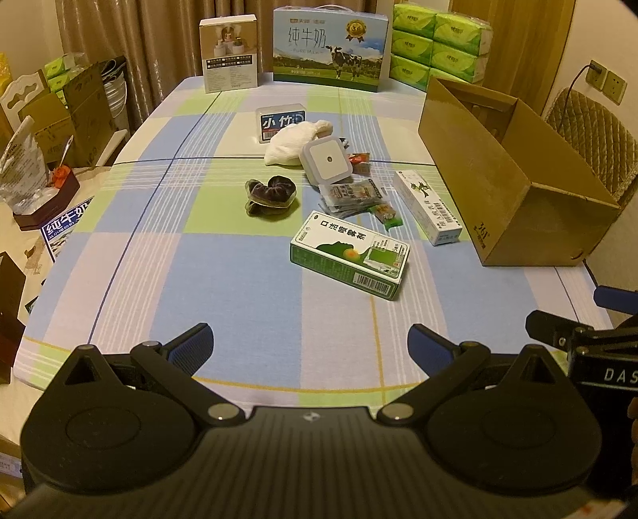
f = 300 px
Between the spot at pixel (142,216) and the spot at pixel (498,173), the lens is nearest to the spot at pixel (498,173).
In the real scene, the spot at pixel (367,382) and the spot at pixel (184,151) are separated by 456 millimetres, point to point.
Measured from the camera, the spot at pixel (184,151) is 466 millimetres away.
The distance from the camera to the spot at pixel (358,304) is 293 millimetres.
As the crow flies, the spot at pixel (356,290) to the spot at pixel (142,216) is 299 millimetres.
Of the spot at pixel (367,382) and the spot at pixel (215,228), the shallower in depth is the spot at pixel (367,382).
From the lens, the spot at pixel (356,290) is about 304 millimetres away.
